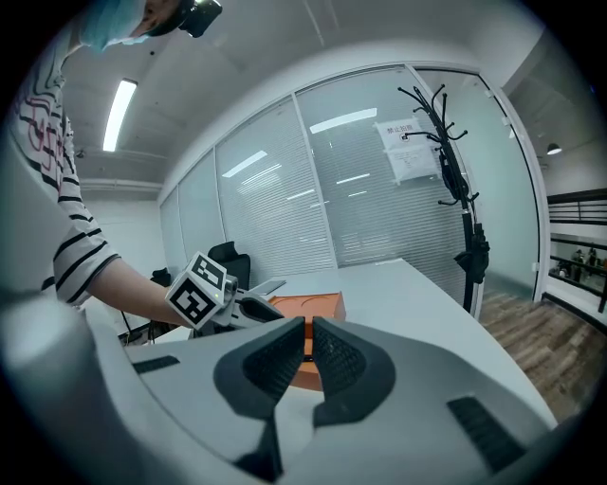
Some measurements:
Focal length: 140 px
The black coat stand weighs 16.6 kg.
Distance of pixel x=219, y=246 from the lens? 125.9 cm
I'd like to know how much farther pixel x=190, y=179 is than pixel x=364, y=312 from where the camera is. 124.5 cm
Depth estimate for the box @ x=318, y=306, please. 37.3 cm
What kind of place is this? An office with glass partitions
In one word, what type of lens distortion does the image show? Fisheye
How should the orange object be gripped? Close the jaws gently on its sides and keep it level while lifting.
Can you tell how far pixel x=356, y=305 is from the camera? 46.4 cm
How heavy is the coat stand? 16.6 kg
